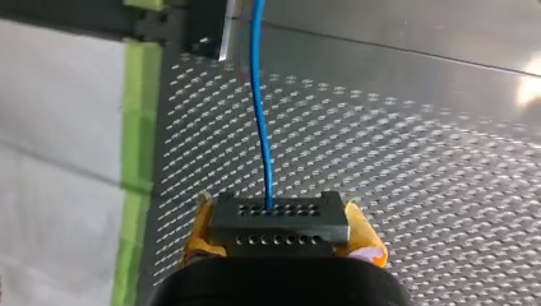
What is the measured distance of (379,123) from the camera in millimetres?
451

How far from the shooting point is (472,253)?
0.471 m

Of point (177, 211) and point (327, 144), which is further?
point (177, 211)

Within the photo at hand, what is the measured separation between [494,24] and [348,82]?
0.506 ft

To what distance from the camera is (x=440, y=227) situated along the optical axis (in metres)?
0.471

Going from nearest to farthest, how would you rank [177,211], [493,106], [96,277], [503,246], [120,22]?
1. [493,106]
2. [503,246]
3. [120,22]
4. [177,211]
5. [96,277]

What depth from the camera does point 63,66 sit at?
0.542 meters

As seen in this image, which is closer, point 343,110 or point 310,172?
point 343,110

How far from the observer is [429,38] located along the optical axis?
1.345ft

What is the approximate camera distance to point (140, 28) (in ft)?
1.608

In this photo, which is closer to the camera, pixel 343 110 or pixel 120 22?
pixel 343 110

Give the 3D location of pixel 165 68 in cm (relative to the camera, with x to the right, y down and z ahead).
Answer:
(-13.9, -12.4, 49.9)

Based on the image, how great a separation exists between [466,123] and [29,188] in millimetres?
654

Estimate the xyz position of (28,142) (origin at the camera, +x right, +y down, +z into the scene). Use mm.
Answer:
(-381, -34, 603)

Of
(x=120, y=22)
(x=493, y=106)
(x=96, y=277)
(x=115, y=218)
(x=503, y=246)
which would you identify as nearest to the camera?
(x=493, y=106)

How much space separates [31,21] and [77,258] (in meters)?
0.379

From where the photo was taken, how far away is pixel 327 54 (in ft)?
1.449

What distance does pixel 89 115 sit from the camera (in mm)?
554

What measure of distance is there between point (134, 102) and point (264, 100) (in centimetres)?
18.5

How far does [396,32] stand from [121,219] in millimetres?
467

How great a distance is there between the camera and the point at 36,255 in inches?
27.23

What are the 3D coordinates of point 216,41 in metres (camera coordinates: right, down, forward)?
(-0.068, -0.149, 0.467)

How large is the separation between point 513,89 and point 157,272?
0.540 metres
